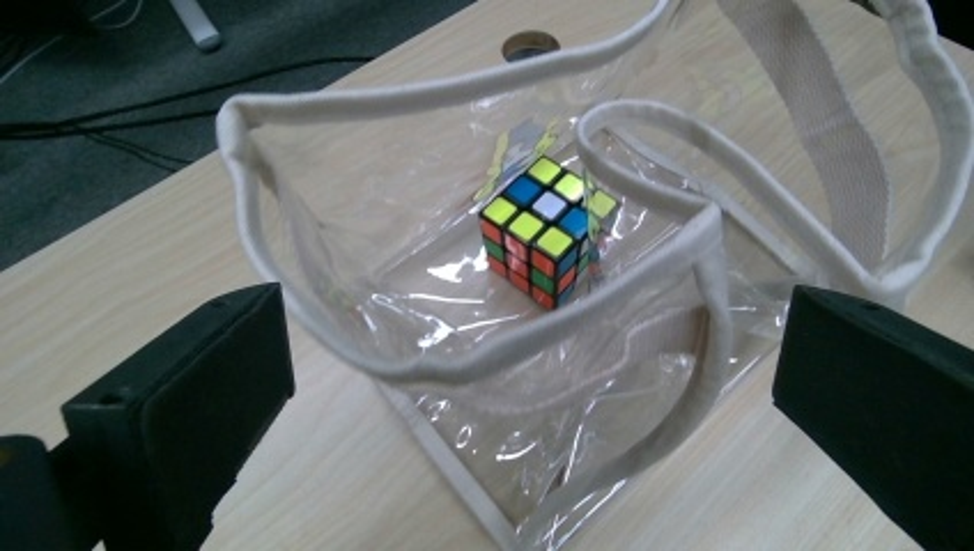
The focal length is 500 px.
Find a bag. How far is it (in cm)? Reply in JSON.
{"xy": [550, 398], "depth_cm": 28.4}
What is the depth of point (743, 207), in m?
0.340
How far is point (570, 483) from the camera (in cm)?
26.3
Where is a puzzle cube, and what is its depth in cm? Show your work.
Pixel: (538, 219)
Edges: (509, 279), (575, 174)
Span in pixels = √((575 − 509)² + (279 − 174)²) = 124 px
Physical span ≈ 7.5 cm
Depth = focal length × physical span ÷ span in pixels = 500 × 7.5 ÷ 124 = 30.2 cm
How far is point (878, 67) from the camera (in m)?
0.396
